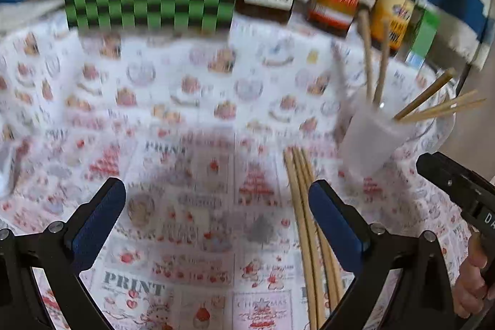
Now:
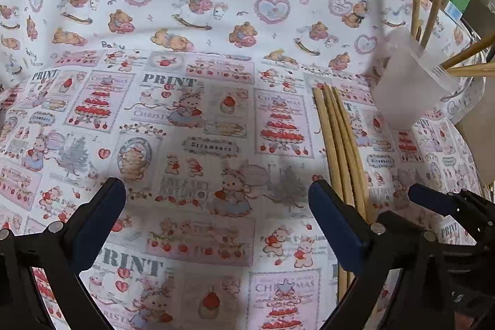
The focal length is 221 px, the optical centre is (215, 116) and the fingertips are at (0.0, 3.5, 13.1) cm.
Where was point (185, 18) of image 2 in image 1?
[178, 97]
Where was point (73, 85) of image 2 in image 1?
[85, 146]
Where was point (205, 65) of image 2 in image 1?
[194, 135]
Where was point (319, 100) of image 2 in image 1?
[289, 160]
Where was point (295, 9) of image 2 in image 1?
[267, 87]
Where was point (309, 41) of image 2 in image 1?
[281, 111]
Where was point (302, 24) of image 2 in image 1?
[274, 98]
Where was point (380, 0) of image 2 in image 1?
[341, 70]
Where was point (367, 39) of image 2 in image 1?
[331, 103]
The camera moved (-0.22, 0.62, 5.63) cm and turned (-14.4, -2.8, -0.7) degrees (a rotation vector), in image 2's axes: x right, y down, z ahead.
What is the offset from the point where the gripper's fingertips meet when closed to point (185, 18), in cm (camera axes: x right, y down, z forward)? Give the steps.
Same point in image 1: (178, 97)
Lens distortion: too large to triangulate
Estimated depth ≈ 20.6 cm
Right of the camera ≈ -3.0 cm
Down from the camera ≈ -9.9 cm
Offset = (right, down, depth) - fingertips = (-3.0, -9.9, 20.6) - (0.0, 3.5, 13.1) = (-3.0, -13.4, 7.5) cm
If I closed now, would that point be between the fingertips? no
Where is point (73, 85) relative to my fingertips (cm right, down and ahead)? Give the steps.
Same point in image 1: (85, 146)
Lens distortion: too large to triangulate
Estimated depth ≈ 19.9 cm
Right of the camera ≈ -15.1 cm
Down from the camera ≈ -3.3 cm
Offset = (right, down, depth) - fingertips = (-15.1, -3.3, 19.9) - (0.0, 3.5, 13.1) = (-15.1, -6.8, 6.8) cm
If I closed now, would that point be between the fingertips? no
